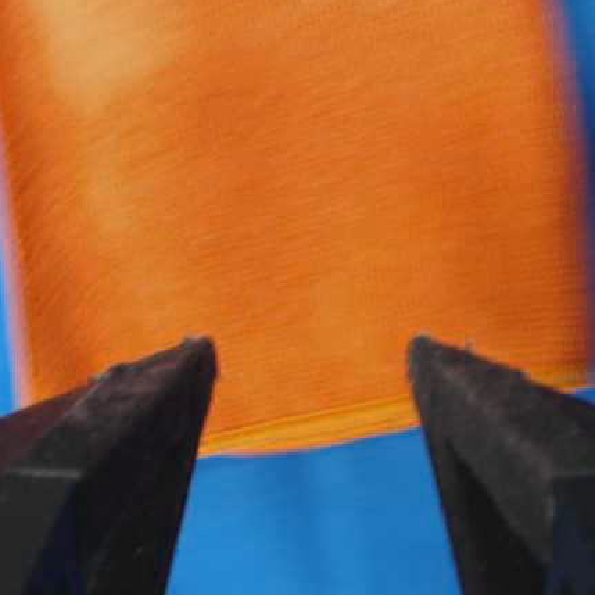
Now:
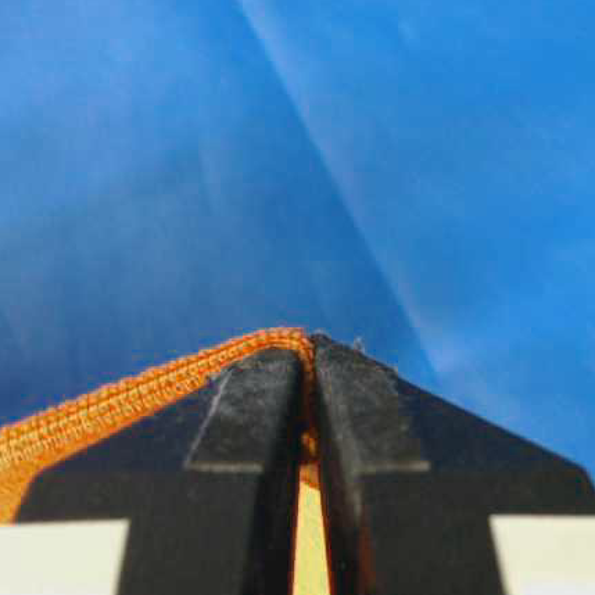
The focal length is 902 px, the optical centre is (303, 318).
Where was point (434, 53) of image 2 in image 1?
out of view
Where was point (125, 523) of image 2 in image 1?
on the gripper
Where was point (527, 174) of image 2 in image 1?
out of view
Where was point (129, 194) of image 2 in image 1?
out of view
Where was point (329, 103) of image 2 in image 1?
out of view
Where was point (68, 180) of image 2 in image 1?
out of view
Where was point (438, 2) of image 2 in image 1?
out of view
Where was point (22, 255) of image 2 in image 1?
out of view
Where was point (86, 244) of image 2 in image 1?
out of view
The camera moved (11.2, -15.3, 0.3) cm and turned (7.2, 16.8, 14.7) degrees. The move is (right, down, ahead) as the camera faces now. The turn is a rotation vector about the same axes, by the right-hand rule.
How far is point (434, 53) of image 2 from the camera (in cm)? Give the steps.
Same point in image 1: out of view, so can't triangulate
Estimated depth ≈ 26.7 cm
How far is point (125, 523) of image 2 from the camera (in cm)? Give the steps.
Same point in image 1: it moves with the camera, so can't triangulate
Estimated depth ≈ 7.3 cm
